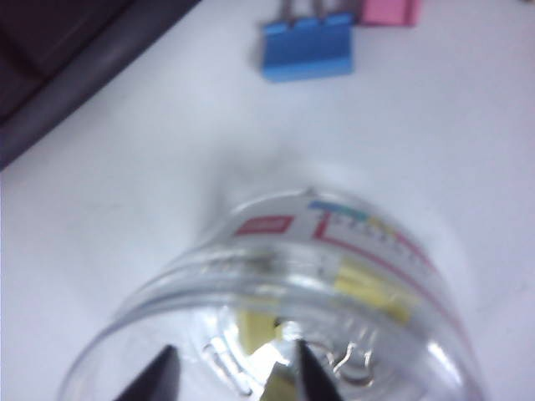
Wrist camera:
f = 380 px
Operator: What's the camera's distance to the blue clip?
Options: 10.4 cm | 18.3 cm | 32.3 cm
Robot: 10.4 cm
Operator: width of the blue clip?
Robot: 1.6 cm
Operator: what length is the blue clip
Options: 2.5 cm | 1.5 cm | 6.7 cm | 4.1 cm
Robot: 2.5 cm
